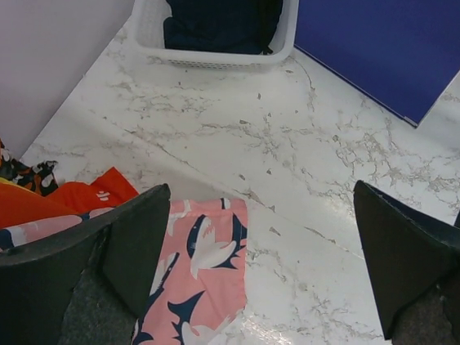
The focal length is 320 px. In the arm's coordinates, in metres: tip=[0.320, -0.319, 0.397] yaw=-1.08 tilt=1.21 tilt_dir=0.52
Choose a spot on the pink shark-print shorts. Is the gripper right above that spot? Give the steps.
Pink shark-print shorts: pixel (197, 296)
Spot straight below the gripper: (281, 239)
Offset right in the image ≈ -0.124 m
Offset up in the image ≈ -0.082 m
Image right, in the arm's axes = (cos(yaw), sin(yaw)) = (cos(-1.08), sin(-1.08)) = (0.471, -0.882)
Image up, in the arm's axes = (-sin(yaw), cos(yaw)) = (0.882, 0.471)
Move = offset right × image right + offset up × image up = -0.124 × (0.471, -0.882) + (-0.082) × (0.882, 0.471) = (-0.131, 0.071) m
New position = tip + move = (0.320, -0.319) + (-0.131, 0.071) = (0.189, -0.248) m
Distance to move = √((-0.131)² + 0.071²) = 0.149 m
Lined up (within 0.02 m)? 0.149 ≥ 0.02, so no
